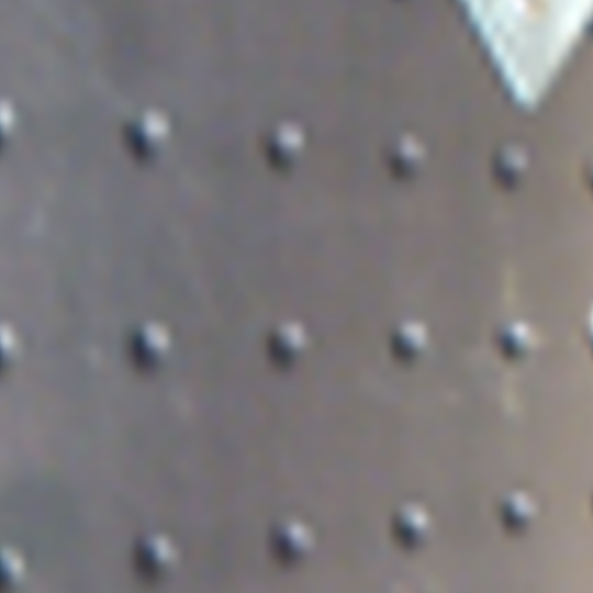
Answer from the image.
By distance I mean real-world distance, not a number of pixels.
Based on this photo, what's the distance between the point at (565,83) and the point at (475,441)?
5.8cm.
Would the point at (441,576) be more than 47cm from the camera in this shot?
No.
How long would a straight line from the point at (542,195) to the point at (408,374) be?
4.1cm.
